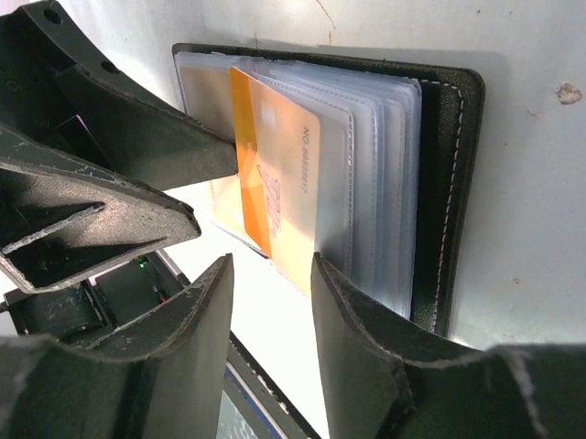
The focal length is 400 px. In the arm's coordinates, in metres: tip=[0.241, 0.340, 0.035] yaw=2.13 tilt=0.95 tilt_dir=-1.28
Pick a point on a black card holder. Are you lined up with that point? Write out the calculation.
Black card holder: pixel (452, 86)
Going straight down, the gripper lands at: (301, 249)
Error right in the picture ~ 0.040 m
Error up in the picture ~ 0.075 m
Picture right, in the arm's axes = (cos(yaw), sin(yaw)) = (cos(2.13), sin(2.13)) = (-0.531, 0.848)
Picture up, in the arm's axes = (-sin(yaw), cos(yaw)) = (-0.848, -0.531)
Move = error right * picture right + error up * picture up = 0.040 * (-0.531, 0.848) + 0.075 * (-0.848, -0.531) = (-0.085, -0.006) m
Goal = tip + move = (0.241, 0.340) + (-0.085, -0.006) = (0.156, 0.334) m
Length of the move = sqrt((-0.085)**2 + (-0.006)**2) = 0.085 m
Lined up (within 0.02 m)? 0.085 >= 0.02, so no
